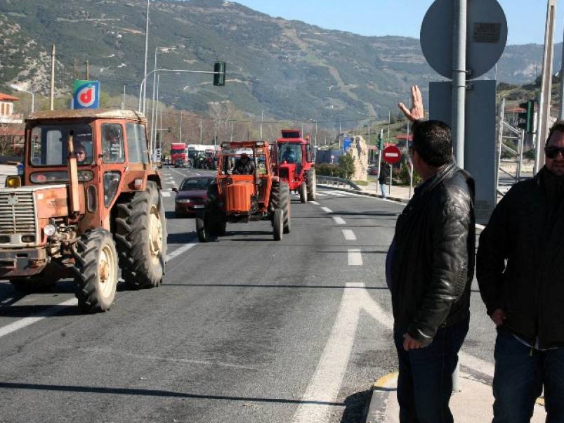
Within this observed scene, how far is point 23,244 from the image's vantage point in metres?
11.4

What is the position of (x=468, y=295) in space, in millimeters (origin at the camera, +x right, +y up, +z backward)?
(912, -410, -4657)

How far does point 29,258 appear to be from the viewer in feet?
36.2

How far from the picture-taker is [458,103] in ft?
21.6

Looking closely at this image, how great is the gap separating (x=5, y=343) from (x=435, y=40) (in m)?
5.22

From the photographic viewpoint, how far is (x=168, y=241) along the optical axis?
70.7ft

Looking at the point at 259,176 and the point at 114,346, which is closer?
the point at 114,346

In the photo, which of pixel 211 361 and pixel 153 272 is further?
pixel 153 272

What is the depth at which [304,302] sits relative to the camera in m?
12.1

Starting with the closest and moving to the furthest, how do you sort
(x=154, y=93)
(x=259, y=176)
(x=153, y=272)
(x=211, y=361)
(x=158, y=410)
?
(x=158, y=410), (x=211, y=361), (x=153, y=272), (x=259, y=176), (x=154, y=93)

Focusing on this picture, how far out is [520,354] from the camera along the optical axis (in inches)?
174

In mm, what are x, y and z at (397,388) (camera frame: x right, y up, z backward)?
(570, -872, -4699)

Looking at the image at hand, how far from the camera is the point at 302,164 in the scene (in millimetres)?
38618

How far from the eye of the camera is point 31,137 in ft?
41.5

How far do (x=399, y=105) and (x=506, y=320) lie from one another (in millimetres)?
1434

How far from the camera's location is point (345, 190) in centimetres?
5719

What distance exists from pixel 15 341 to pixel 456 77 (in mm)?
5269

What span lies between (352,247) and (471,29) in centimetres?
1322

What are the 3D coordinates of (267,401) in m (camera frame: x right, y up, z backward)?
(-0.11, -1.40, -7.07)

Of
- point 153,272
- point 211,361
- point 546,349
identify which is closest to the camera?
point 546,349

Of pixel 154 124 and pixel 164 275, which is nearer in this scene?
pixel 164 275

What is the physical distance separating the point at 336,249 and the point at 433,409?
14.7 meters

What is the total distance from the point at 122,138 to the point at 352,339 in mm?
5122
